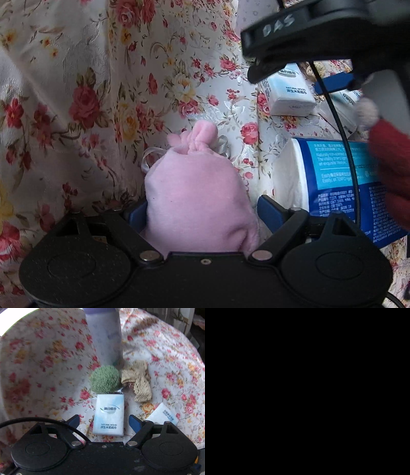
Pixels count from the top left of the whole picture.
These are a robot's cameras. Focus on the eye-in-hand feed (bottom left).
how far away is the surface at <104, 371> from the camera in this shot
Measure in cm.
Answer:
17.1 cm.
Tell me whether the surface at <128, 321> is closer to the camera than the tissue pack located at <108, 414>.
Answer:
No.
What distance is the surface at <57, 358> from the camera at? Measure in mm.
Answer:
177 mm.
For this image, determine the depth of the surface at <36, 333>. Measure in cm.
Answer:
13.0 cm.
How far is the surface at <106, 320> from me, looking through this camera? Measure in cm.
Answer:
12.1 cm.
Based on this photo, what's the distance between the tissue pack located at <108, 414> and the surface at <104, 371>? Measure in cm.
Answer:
7.7 cm.
